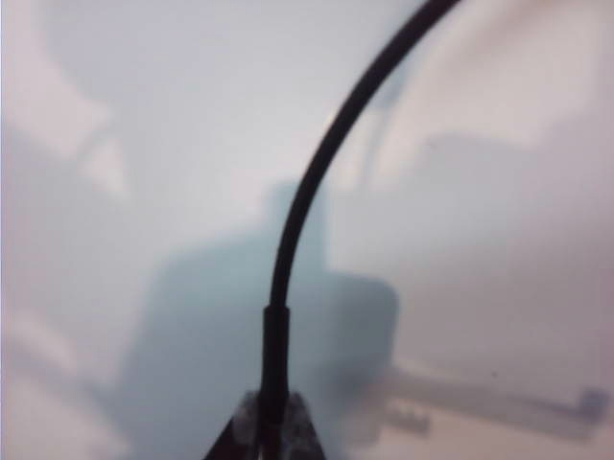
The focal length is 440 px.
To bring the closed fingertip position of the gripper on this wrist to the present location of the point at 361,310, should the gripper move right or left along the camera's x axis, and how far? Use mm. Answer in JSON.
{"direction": "right", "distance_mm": 22}

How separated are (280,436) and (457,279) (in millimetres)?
54

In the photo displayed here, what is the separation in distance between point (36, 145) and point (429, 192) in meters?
0.112

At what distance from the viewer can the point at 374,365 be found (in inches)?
4.94

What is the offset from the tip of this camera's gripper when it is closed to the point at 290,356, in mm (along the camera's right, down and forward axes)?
(2, 2, 38)

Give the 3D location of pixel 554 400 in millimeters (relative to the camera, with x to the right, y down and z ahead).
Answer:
(62, 44, 112)

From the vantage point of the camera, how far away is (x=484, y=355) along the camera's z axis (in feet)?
0.371

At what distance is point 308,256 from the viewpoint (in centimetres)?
11.6

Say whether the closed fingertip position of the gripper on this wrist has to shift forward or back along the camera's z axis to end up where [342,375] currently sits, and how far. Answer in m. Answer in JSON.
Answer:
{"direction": "forward", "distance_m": 0.035}

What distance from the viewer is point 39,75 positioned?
116 millimetres

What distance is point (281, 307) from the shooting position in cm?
9.2

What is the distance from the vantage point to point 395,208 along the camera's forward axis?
0.337 feet

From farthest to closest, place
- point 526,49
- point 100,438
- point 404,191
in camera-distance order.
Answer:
point 100,438 → point 404,191 → point 526,49

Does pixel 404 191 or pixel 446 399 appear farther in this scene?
pixel 446 399

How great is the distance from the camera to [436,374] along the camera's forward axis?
0.120 meters

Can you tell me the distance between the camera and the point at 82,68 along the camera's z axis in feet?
0.363

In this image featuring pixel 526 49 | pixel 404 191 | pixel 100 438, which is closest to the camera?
pixel 526 49

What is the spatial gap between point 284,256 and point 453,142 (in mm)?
43

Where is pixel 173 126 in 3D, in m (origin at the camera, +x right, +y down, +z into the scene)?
(-0.035, -0.026, 0.111)

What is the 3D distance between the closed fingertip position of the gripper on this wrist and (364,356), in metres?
0.038

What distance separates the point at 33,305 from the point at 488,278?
15.8cm

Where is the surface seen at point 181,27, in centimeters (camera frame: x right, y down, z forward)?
(-2.9, -4.5, 9.8)

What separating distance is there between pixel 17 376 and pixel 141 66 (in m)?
0.157

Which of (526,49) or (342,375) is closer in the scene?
(526,49)

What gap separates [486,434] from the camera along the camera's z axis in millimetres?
123

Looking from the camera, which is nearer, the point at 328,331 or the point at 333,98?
the point at 333,98

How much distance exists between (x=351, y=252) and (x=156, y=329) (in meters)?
0.077
